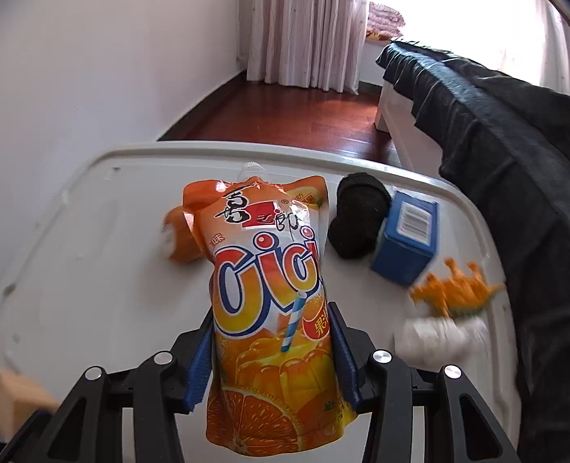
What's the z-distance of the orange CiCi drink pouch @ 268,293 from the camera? 9.4 centimeters
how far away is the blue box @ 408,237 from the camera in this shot 17.9 centimeters
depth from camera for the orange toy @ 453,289 17.0 centimeters
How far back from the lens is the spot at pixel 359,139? 110.8 centimeters
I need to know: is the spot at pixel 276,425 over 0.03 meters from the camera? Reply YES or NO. YES
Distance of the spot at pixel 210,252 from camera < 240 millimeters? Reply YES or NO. YES
